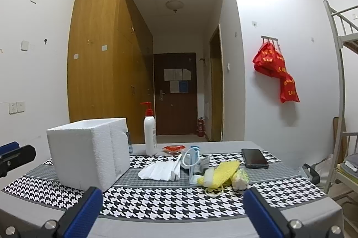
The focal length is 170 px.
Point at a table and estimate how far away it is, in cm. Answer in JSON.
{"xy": [172, 236], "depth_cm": 24.7}
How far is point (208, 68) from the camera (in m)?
3.005
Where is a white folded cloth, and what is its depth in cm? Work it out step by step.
Location: (159, 170)
Edges: (140, 178), (180, 166)
Apparent size = √((180 - 140)² + (178 - 166)²) = 42 px
Actual size ≈ 12.1 cm
Distance from the camera = focal length · actual size / apparent size = 170 · 12.1 / 42 = 49.0 cm
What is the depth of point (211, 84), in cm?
290.4
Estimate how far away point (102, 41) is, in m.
1.447
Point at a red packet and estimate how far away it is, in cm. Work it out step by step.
Location: (174, 148)
Edges: (162, 150), (183, 150)
Apparent size = 183 - 162 = 21 px
Actual size ≈ 8.4 cm
Distance from the camera = focal length · actual size / apparent size = 170 · 8.4 / 21 = 68.0 cm
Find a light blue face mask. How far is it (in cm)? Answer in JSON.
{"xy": [192, 162], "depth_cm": 41.4}
